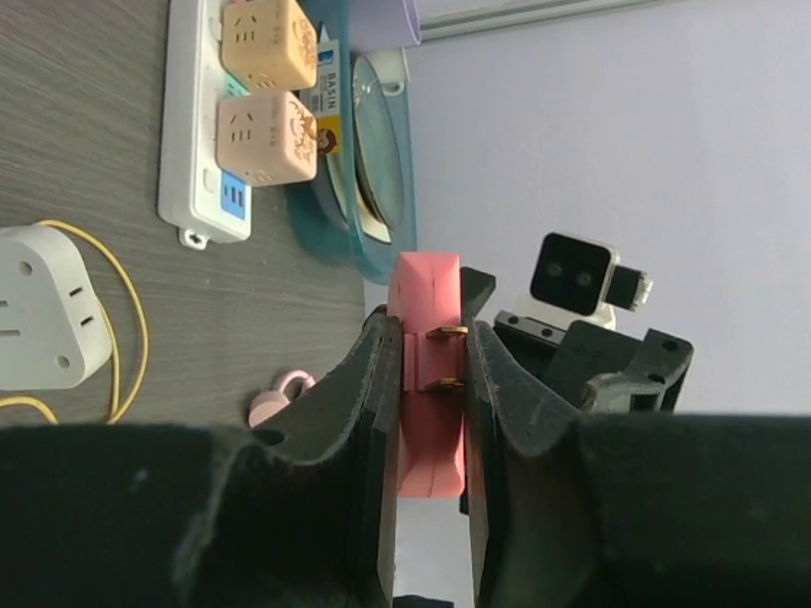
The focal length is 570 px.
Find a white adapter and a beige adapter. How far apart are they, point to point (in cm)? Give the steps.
White adapter: at (42, 324), depth ~ 21.5 cm
Beige adapter: at (267, 35), depth ~ 43.3 cm
Gap across the image ~ 19.9 cm
Depth gap = 43.3 - 21.5 = 21.8 cm
Distance = sqrt(gap across the image**2 + depth gap**2) = sqrt(19.9**2 + 21.8**2) = 29.5 cm
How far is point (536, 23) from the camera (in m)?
0.872
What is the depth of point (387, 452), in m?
0.084
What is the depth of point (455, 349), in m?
0.139
